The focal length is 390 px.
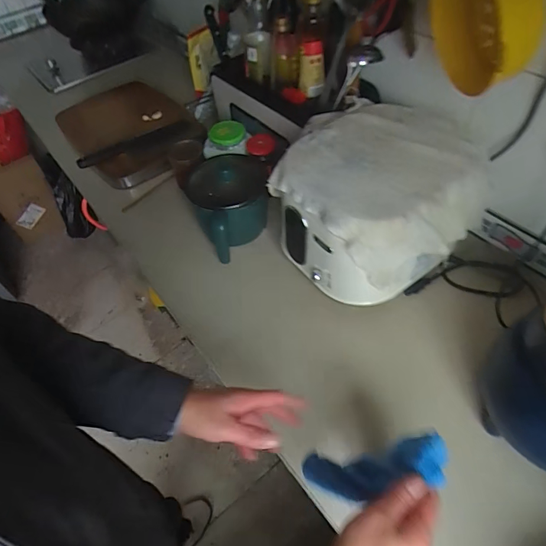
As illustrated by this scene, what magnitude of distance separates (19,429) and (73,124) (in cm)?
111.1

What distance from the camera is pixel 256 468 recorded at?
1.24 metres

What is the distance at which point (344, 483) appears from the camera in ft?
1.53

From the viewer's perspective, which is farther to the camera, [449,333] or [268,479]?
[268,479]

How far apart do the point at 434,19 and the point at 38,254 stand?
1931 mm

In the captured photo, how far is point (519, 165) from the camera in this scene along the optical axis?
2.118 ft

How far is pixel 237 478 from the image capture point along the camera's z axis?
124.7 cm

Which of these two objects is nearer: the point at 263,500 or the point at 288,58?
the point at 288,58

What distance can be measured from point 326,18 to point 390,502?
0.70 meters

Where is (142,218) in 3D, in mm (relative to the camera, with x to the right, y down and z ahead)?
(-340, -142, 1024)

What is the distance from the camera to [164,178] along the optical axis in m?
0.95

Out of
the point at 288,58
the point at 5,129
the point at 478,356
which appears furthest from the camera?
the point at 5,129

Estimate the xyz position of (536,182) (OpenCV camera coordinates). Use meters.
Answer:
(0.434, -0.148, 0.646)

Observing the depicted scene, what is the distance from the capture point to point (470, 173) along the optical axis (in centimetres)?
59.7

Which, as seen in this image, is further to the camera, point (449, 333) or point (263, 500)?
point (263, 500)

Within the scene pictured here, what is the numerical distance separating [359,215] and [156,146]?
1.953ft

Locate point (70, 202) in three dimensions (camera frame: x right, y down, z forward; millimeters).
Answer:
(-931, -322, 1808)

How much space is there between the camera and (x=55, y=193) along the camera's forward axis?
1.83 m

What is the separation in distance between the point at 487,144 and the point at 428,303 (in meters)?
0.29

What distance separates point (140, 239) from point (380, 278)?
700 mm

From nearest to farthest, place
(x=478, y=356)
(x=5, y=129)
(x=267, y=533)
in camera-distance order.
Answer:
(x=478, y=356) < (x=267, y=533) < (x=5, y=129)

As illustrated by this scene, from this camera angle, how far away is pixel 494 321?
669 millimetres

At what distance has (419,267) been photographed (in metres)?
0.68
